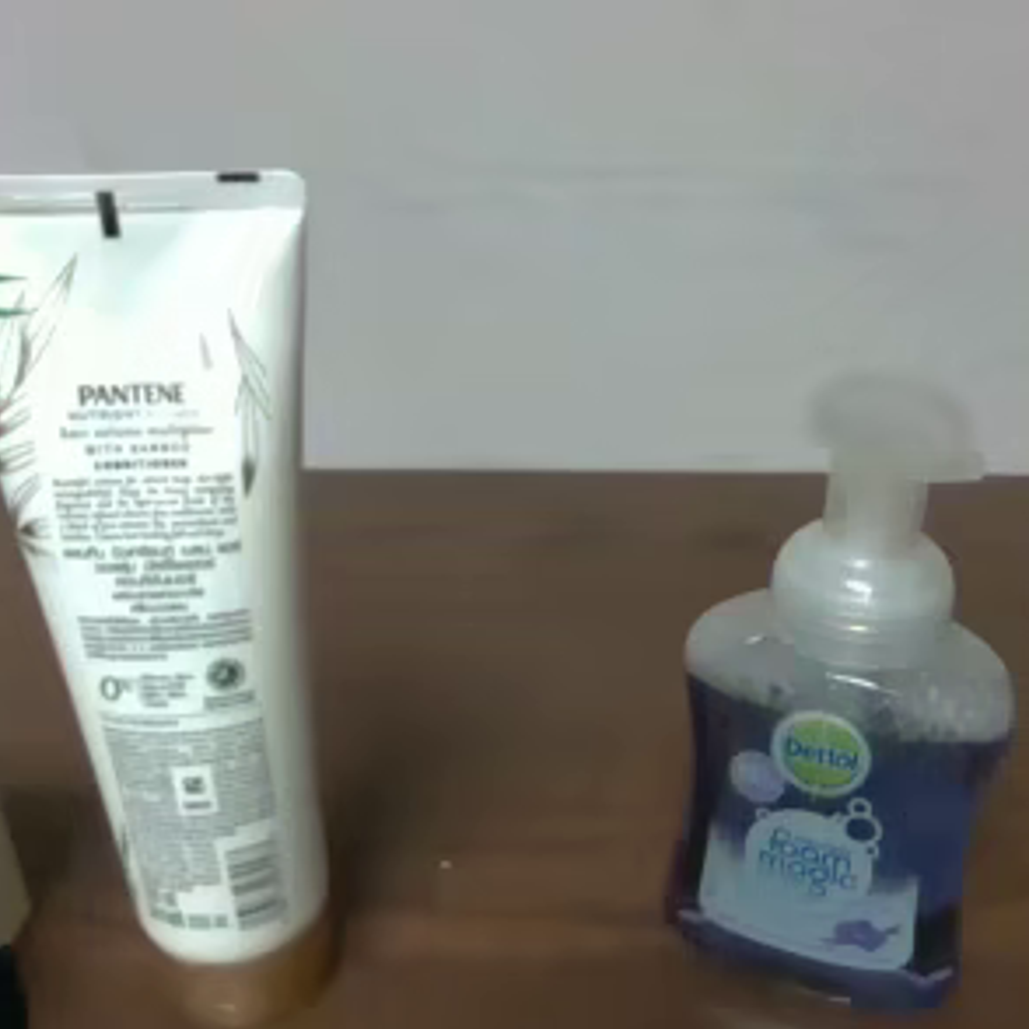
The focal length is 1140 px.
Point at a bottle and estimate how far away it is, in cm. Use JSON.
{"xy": [845, 684], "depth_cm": 27.0}
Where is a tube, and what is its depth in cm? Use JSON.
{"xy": [117, 281], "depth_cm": 21.9}
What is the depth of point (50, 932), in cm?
32.8
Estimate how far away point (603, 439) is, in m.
0.60
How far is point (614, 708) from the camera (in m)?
0.43
